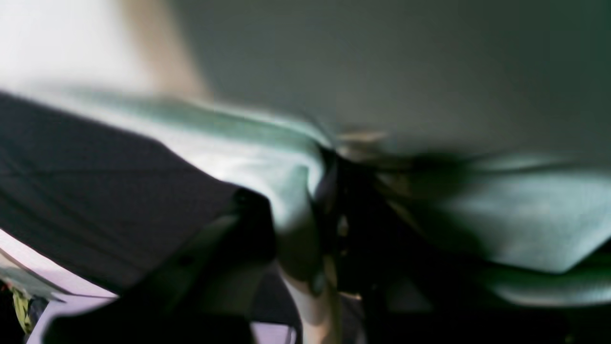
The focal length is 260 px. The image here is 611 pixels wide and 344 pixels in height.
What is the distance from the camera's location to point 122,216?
0.610 feet

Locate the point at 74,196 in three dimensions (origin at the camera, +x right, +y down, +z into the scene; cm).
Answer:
(-16.6, 1.5, 18.0)

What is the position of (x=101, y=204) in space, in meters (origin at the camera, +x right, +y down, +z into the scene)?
(-0.146, 0.021, 0.180)

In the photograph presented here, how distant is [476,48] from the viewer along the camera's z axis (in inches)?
2.70

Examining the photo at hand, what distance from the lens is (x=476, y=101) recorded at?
76mm

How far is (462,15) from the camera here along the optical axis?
0.06 m

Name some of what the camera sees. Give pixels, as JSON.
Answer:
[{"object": "shirt", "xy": [291, 191]}]

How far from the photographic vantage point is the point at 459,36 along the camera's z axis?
0.221 ft

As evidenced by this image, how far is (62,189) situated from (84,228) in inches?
2.38

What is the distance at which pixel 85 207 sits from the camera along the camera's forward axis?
0.620 feet

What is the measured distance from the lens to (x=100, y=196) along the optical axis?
172mm

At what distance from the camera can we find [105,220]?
0.647 ft
